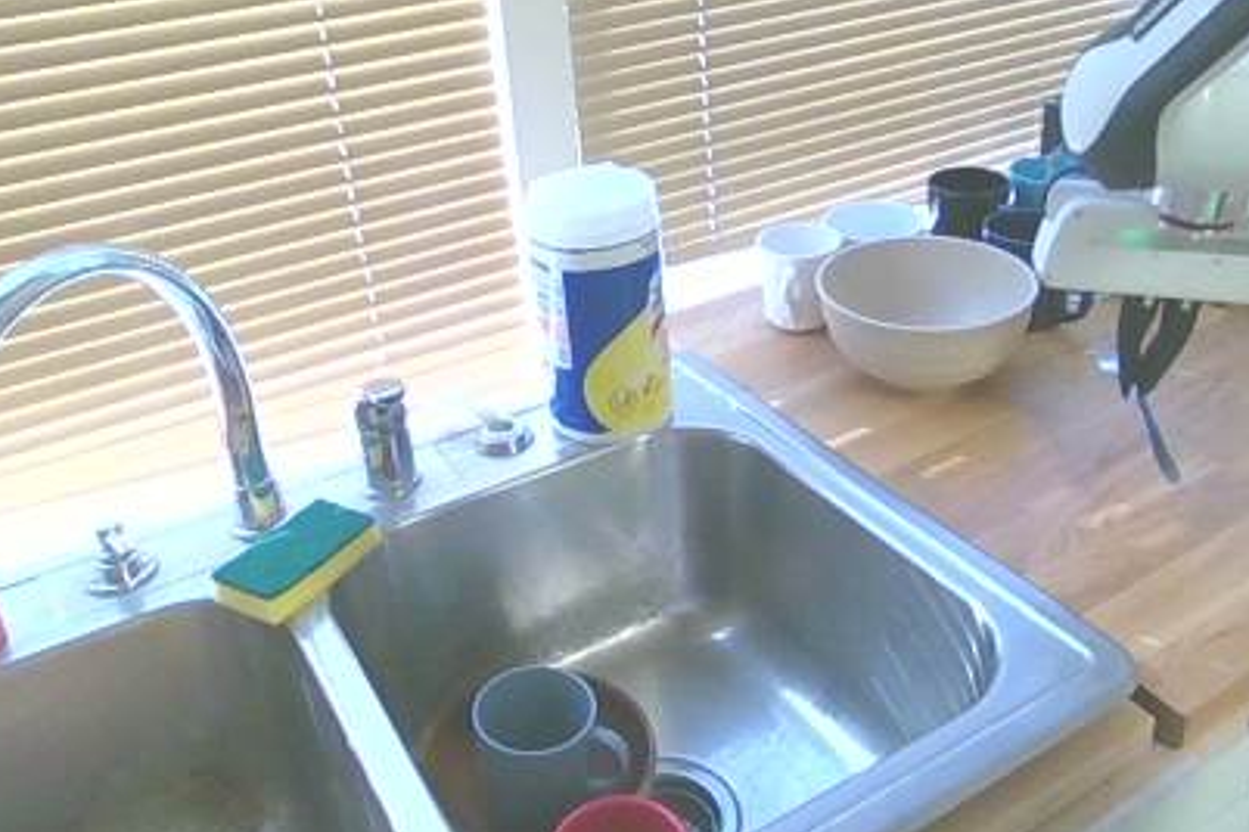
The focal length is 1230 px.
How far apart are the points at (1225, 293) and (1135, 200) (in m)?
0.10
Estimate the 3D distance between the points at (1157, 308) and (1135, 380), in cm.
6.5
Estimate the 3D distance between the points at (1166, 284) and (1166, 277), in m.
0.005
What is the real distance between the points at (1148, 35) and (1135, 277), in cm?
26.7
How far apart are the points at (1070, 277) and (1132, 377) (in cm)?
10.9
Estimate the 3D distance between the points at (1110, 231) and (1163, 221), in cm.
3.5
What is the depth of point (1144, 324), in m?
0.91
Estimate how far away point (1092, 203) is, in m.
0.86
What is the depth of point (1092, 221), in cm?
86.4
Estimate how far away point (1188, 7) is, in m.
0.63
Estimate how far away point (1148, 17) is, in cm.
66.6
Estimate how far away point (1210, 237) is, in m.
0.86
